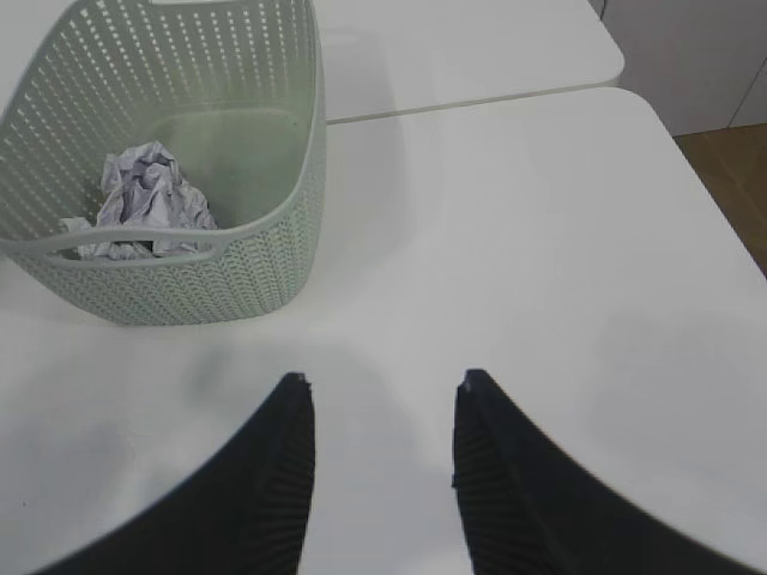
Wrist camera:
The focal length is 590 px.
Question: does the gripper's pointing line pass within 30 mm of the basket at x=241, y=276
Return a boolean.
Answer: False

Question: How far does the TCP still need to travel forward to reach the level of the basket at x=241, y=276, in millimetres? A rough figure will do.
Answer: About 148 mm

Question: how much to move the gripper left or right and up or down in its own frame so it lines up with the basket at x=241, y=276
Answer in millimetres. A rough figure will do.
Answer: 62 mm to the left, then 44 mm down

